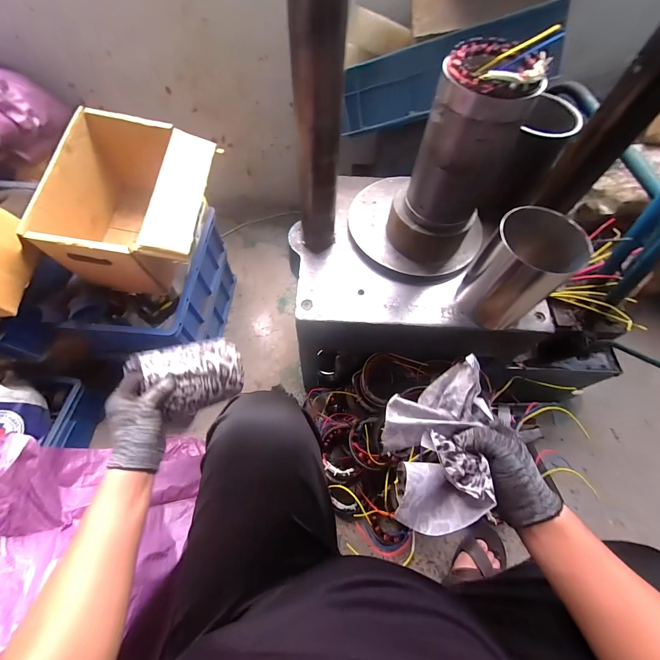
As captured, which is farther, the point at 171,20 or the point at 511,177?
the point at 171,20

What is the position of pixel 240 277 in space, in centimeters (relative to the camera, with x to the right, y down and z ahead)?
(-32.9, -19.5, 113.9)

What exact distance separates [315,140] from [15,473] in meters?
0.651

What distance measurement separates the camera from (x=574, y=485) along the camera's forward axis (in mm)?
842

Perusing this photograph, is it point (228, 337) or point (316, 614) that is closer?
point (316, 614)

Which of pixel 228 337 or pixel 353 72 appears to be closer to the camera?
pixel 353 72

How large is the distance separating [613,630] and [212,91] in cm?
131.2

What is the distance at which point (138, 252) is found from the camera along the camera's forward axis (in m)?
0.585

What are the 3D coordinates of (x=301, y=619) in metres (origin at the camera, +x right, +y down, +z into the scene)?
(-0.026, 0.259, 0.277)

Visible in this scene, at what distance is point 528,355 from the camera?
71.3cm

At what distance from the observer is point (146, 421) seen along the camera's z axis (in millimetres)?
427

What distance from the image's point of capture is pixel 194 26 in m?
0.767

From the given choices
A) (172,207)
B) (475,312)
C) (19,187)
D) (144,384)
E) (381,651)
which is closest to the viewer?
(381,651)

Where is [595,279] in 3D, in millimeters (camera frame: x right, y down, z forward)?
(549, -106, 640)

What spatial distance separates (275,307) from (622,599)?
95.1 cm

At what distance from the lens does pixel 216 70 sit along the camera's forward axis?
0.856 m

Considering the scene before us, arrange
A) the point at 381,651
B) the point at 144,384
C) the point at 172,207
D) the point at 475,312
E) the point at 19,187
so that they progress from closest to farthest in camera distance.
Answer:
the point at 381,651, the point at 144,384, the point at 475,312, the point at 172,207, the point at 19,187

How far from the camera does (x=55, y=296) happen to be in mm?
682

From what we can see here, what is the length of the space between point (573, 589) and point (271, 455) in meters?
0.350

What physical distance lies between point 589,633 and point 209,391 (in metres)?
0.567

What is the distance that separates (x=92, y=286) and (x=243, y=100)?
686 millimetres

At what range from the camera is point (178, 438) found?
858mm

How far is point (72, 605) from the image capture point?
32.2 centimetres
